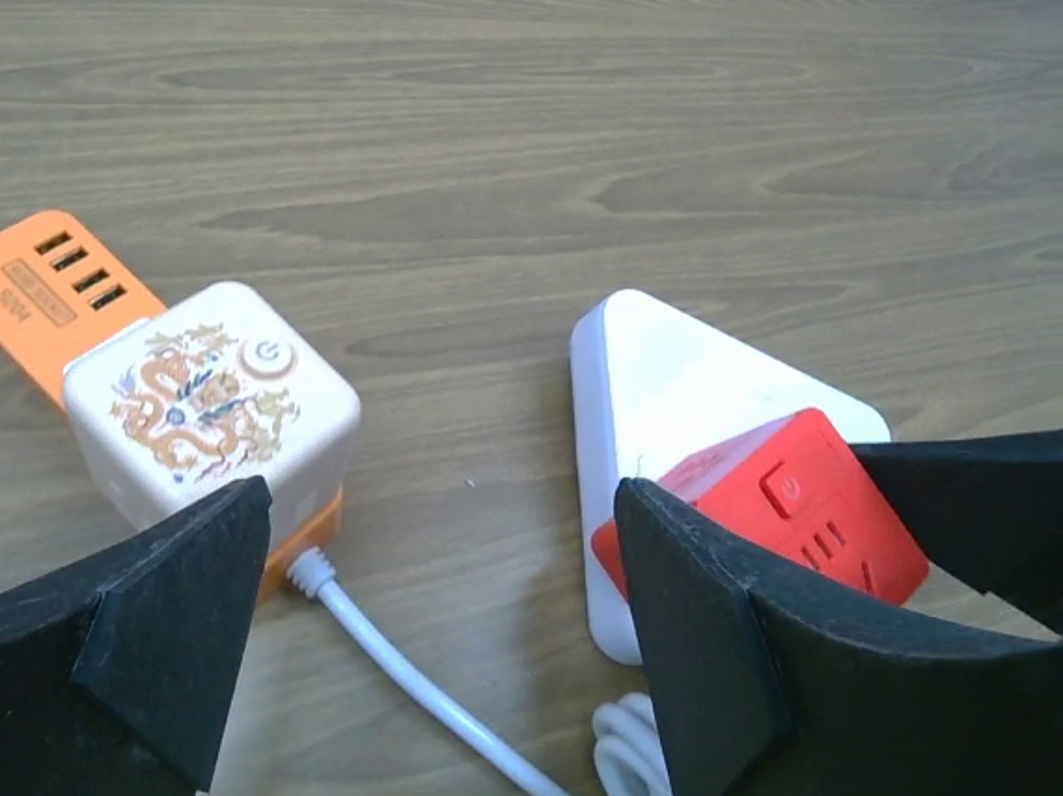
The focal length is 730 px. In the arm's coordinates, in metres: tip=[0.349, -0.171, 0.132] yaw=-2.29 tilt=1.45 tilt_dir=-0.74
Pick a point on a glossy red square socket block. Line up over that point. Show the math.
Glossy red square socket block: at (784, 485)
Spot straight below the gripper: (390, 635)
Gap right in the image ≈ 0.096 m
Gap up in the image ≈ 0.022 m
Image right, in the arm's axes = (cos(yaw), sin(yaw)) = (cos(-2.29), sin(-2.29)) = (-0.659, -0.752)
Image up, in the arm's axes = (-sin(yaw), cos(yaw)) = (0.752, -0.659)
Move = gap right * image right + gap up * image up = 0.096 * (-0.659, -0.752) + 0.022 * (0.752, -0.659) = (-0.047, -0.087) m
Goal = tip + move = (0.349, -0.171) + (-0.047, -0.087) = (0.302, -0.258) m
Distance to move = sqrt((-0.047)^2 + (-0.087)^2) = 0.099 m
Lined up already (within 0.02 m)? 0.099 >= 0.02, so no
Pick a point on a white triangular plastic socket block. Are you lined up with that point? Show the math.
White triangular plastic socket block: at (666, 384)
Spot straight below the gripper: (390, 635)
Gap right in the image ≈ 0.093 m
Gap up in the image ≈ 0.087 m
Image right, in the arm's axes = (cos(yaw), sin(yaw)) = (cos(-2.29), sin(-2.29)) = (-0.659, -0.752)
Image up, in the arm's axes = (-sin(yaw), cos(yaw)) = (0.752, -0.659)
Move = gap right * image right + gap up * image up = 0.093 * (-0.659, -0.752) + 0.087 * (0.752, -0.659) = (0.004, -0.127) m
Goal = tip + move = (0.349, -0.171) + (0.004, -0.127) = (0.353, -0.298) m
Distance to move = sqrt(0.004^2 + (-0.127)^2) = 0.127 m
Lined up (within 0.02 m)? 0.127 >= 0.02, so no
